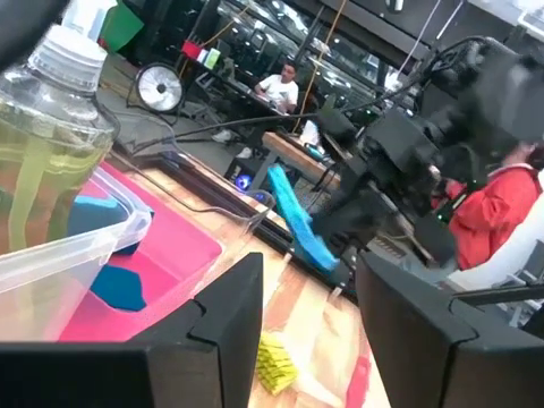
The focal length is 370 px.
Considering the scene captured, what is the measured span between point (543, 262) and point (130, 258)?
13.662 feet

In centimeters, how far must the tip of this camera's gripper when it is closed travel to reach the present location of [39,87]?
14.2

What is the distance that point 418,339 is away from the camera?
0.226ft

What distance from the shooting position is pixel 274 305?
1.659ft

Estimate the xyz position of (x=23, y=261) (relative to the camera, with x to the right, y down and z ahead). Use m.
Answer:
(-0.099, 0.023, 0.146)

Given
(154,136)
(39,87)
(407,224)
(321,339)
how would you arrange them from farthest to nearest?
(154,136) > (321,339) > (407,224) > (39,87)

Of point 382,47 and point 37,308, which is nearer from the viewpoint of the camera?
point 37,308

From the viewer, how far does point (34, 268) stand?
0.15 meters

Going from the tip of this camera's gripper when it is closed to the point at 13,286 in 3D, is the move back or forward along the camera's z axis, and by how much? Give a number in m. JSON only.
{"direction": "forward", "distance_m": 0.034}

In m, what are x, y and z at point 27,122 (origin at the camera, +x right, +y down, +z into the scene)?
(-0.104, -0.035, 0.157)

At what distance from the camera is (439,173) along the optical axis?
317 mm

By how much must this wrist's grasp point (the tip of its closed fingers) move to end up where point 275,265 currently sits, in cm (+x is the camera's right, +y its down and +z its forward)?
(-0.5, 8.3, 50.6)

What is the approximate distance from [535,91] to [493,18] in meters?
4.55

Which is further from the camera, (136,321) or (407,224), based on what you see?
(407,224)

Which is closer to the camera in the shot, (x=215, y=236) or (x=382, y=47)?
(x=215, y=236)

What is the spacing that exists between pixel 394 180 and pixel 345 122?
0.09 meters

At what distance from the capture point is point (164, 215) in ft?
1.44

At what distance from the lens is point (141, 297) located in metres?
0.37

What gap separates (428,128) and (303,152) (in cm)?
164.3

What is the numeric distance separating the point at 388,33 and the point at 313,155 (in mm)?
2932

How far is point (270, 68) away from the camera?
4.38 metres

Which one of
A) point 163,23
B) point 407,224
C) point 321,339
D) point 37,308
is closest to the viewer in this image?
point 37,308

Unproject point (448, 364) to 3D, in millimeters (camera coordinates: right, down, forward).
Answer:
(29, 26, 59)

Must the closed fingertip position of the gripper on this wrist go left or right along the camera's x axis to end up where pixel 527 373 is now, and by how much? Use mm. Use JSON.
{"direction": "right", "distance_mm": 18}

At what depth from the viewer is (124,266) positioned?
1.345 feet

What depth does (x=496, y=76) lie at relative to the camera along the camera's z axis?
11.35 inches
